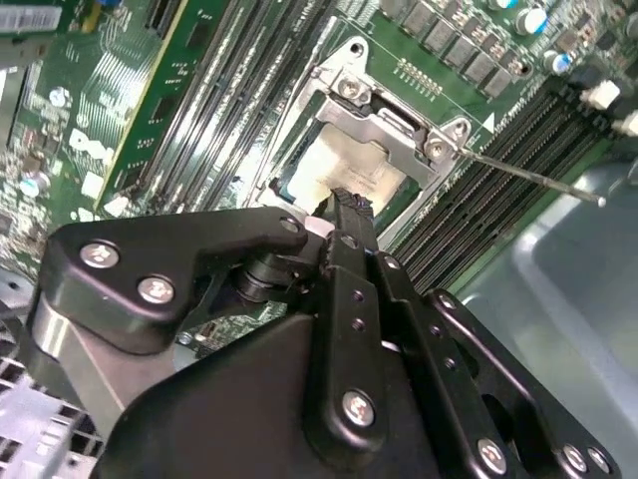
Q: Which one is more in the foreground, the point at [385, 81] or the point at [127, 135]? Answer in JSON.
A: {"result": "point at [127, 135]"}
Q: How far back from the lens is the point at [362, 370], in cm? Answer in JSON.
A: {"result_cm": 7.1}
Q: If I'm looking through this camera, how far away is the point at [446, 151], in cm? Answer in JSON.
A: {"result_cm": 17.2}
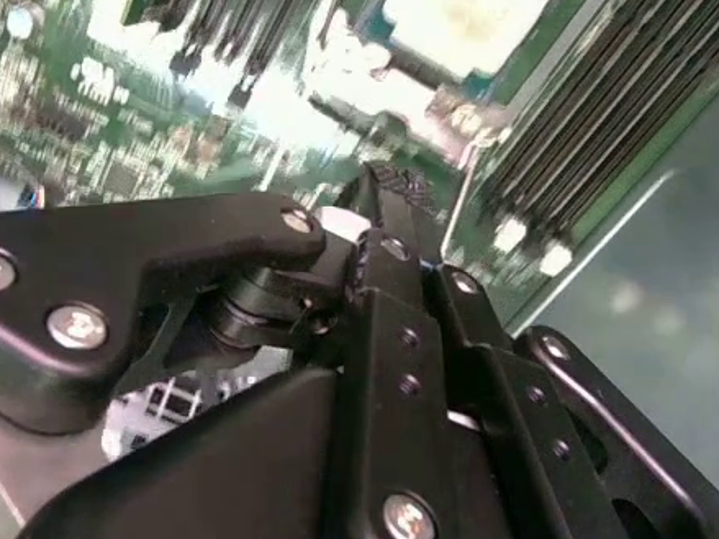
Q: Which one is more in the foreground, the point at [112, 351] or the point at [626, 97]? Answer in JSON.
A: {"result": "point at [112, 351]"}
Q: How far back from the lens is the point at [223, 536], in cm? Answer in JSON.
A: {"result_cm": 6.0}
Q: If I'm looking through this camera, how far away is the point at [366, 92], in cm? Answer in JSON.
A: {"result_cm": 21.5}
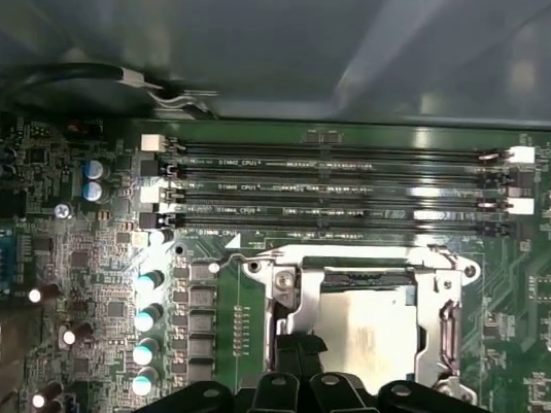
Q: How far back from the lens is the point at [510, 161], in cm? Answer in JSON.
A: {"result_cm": 16.5}
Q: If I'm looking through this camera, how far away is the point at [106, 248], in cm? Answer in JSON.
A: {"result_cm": 17.4}
